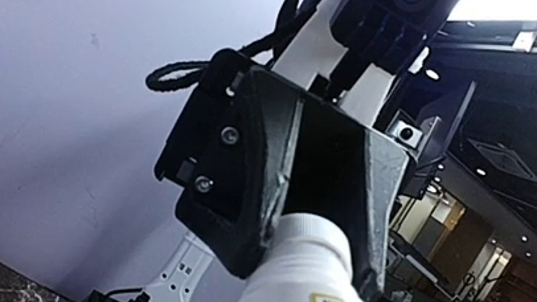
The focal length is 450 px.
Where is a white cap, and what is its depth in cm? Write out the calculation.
Position in the image: (299, 227)
Opposite edges: (278, 226), (350, 251)
Apparent size = √((350 - 278)² + (251 - 226)²) = 76 px
Physical size ≈ 1.9 cm
Depth = focal length · physical size / apparent size = 450 · 1.9 / 76 = 11.2 cm
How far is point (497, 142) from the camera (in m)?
5.23
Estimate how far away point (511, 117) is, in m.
4.59
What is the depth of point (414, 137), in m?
0.86
